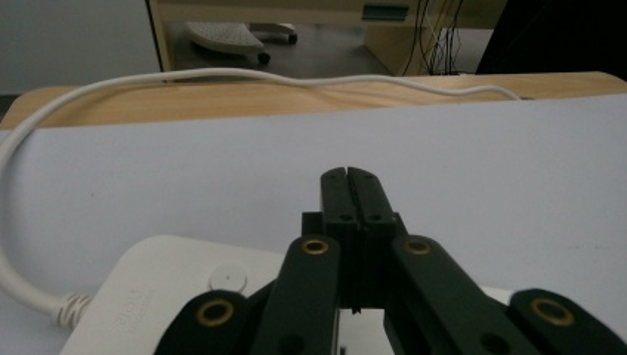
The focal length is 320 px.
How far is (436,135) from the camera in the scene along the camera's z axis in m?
0.287

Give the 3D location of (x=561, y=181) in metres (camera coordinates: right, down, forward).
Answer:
(0.207, 0.004, 0.263)

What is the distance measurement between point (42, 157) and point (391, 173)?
23.6 centimetres

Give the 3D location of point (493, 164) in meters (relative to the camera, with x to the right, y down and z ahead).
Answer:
(0.151, -0.010, 0.266)

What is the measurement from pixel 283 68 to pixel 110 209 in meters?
1.643

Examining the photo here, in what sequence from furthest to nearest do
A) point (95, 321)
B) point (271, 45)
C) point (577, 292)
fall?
point (271, 45) > point (577, 292) > point (95, 321)

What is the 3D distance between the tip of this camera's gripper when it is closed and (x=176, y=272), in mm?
75

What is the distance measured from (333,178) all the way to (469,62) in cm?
191.3

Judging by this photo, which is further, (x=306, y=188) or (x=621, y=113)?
(x=621, y=113)

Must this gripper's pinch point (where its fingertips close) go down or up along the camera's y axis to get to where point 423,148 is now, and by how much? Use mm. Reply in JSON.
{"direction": "up", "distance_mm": 31}

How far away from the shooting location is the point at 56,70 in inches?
45.19

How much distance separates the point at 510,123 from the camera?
321 mm

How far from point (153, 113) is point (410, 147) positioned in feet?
0.746

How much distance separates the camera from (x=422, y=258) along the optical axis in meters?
0.068

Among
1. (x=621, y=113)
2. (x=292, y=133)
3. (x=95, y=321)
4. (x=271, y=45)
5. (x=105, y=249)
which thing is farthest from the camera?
(x=271, y=45)

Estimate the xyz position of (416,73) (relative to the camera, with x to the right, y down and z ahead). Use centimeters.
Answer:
(53.0, -52.8, 162.6)

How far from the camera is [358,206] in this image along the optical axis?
0.086 meters

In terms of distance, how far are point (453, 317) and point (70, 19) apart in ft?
4.629

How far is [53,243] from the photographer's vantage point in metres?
0.164

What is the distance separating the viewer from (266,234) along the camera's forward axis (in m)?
0.187

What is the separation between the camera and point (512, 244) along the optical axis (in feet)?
0.675

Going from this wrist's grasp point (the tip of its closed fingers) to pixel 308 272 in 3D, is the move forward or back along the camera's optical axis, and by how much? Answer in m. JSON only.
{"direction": "back", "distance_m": 0.049}

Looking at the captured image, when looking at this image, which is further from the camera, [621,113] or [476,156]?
[621,113]

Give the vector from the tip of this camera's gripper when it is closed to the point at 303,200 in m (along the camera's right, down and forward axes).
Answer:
(-0.016, 0.009, 0.097)

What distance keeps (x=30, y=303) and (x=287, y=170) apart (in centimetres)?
14.9

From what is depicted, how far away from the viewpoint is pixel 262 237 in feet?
0.606

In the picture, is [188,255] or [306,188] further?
[306,188]
